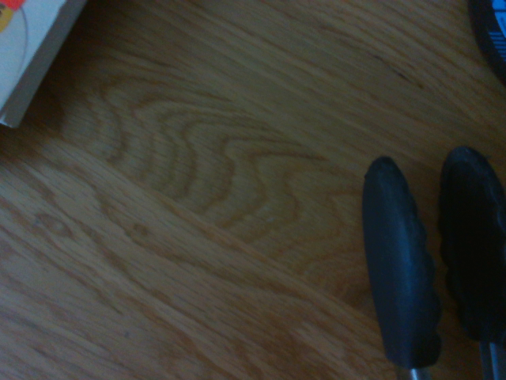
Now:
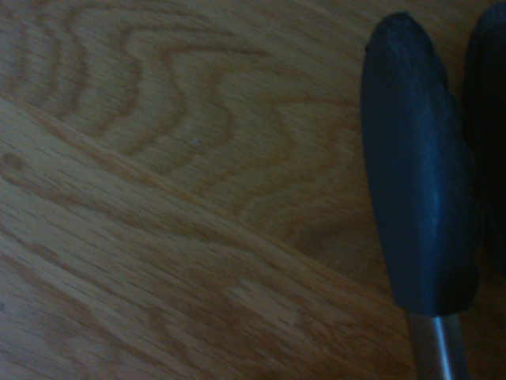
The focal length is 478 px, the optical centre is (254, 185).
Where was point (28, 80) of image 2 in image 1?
[155, 172]
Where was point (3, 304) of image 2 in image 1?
[130, 333]
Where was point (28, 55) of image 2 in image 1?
[156, 154]
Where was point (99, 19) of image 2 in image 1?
[206, 130]
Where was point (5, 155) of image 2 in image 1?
[135, 225]
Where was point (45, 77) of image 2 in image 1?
[167, 170]
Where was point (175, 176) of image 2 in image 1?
[255, 244]
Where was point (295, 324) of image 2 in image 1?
[341, 359]
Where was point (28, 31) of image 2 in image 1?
[156, 137]
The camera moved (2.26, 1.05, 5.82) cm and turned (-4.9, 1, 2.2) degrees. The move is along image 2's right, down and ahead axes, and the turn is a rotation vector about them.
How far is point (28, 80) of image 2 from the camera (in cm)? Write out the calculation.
Same point in image 1: (155, 172)
Lens distortion: small
Corrected for the turn = (155, 172) rotated by (4.9, -1, -2.2) degrees = (144, 135)
Shift in x = 144 - 28 = 116 px
Pixels from centre = 144 - 254 = -110 px
Depth = (focal length * move right - pixels from centre * move ahead) / shift = (478 * 2.26 - (-110) * 5.82) / 116 = (1080.28 - (-640.2)) / 116 = 1720.48 / 116 = 14.8 cm
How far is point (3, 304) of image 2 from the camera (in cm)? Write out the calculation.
Same point in image 1: (130, 333)
Lens distortion: small
Corrected for the turn = (130, 333) rotated by (4.9, -1, -2.2) degrees = (129, 294)
Shift in x = 129 - 3 = 126 px
Pixels from centre = 129 - 254 = -125 px
Depth = (focal length * move right - pixels from centre * move ahead) / shift = (478 * 2.26 - (-125) * 5.82) / 126 = (1080.28 - (-727.5)) / 126 = 1807.78 / 126 = 14.3 cm
